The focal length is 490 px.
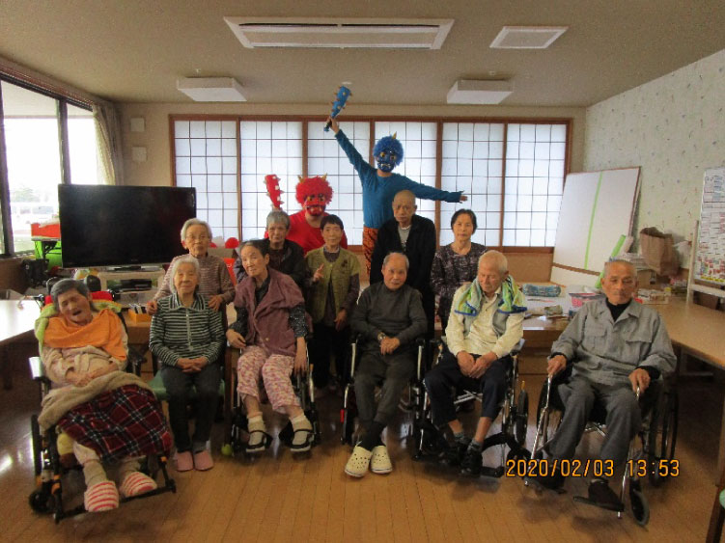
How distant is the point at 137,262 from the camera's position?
3836 mm

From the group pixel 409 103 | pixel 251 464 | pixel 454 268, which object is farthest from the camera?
pixel 409 103

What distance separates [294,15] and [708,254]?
3.44 metres

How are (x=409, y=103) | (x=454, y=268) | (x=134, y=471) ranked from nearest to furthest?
(x=134, y=471) → (x=454, y=268) → (x=409, y=103)

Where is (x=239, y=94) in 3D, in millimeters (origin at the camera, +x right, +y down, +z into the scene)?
(-1363, -1974, 5402)

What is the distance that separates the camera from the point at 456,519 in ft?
6.47

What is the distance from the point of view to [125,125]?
21.3 ft

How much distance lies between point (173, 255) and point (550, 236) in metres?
5.19

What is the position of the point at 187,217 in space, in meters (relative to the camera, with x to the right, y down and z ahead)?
(-1.47, -0.45, 4.08)

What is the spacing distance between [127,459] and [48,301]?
3.56 feet

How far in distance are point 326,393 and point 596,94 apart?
191 inches

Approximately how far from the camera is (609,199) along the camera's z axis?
5699 millimetres

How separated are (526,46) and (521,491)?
3257 millimetres

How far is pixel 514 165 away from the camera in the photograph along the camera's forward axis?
268 inches

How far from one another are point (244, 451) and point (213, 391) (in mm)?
388

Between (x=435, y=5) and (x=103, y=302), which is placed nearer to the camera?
(x=103, y=302)

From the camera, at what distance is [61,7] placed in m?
3.21

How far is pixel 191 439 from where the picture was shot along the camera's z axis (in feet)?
8.05

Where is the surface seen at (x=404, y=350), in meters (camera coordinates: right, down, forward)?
(0.22, 0.42, 2.59)

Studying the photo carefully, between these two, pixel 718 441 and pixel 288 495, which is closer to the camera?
pixel 288 495

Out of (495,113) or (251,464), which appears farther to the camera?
(495,113)

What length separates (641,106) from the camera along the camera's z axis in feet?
17.1

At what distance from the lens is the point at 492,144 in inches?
265
